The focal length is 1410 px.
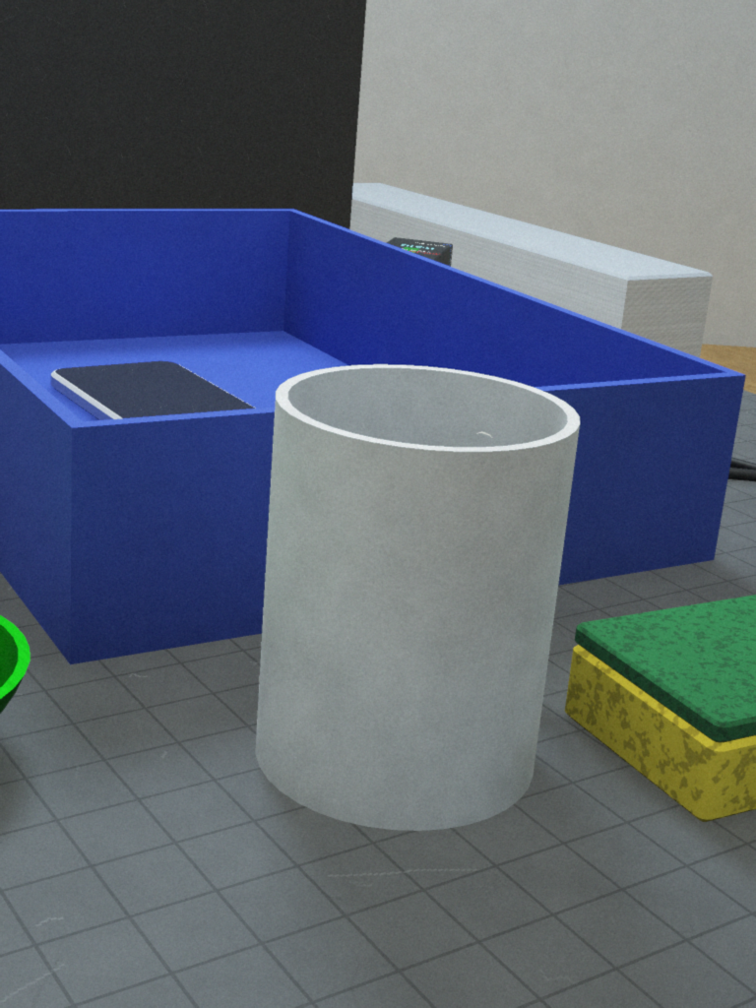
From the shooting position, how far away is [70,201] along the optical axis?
102.8 centimetres

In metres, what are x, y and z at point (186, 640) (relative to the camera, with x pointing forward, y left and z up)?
(0.446, 0.060, -0.043)

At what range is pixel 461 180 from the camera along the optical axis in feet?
13.012

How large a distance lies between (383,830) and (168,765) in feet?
0.205

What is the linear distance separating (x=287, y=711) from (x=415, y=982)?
0.083 metres

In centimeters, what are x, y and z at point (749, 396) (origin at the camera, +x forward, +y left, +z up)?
(80.6, -21.2, 6.1)

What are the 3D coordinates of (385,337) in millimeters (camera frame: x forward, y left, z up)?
(749, -4, 88)

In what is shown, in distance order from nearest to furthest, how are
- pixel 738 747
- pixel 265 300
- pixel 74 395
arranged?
pixel 738 747 < pixel 74 395 < pixel 265 300

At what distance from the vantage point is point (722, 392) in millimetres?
527

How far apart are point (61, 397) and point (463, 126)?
134.00 inches

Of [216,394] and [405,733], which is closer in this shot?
[405,733]

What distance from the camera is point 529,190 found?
3.986m

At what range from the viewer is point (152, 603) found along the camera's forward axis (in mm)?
435

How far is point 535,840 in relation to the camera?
0.358m

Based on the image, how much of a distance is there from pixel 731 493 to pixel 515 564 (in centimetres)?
32.1

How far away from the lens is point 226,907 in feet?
1.056

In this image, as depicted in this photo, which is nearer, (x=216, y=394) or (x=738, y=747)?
(x=738, y=747)

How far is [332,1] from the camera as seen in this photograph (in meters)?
1.091

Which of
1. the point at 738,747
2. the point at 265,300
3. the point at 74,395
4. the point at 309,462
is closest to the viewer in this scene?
the point at 309,462

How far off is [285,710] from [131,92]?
2.520 ft

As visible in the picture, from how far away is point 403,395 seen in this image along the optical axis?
1.296 ft

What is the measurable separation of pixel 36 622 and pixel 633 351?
26.6cm

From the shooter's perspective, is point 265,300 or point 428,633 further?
point 265,300
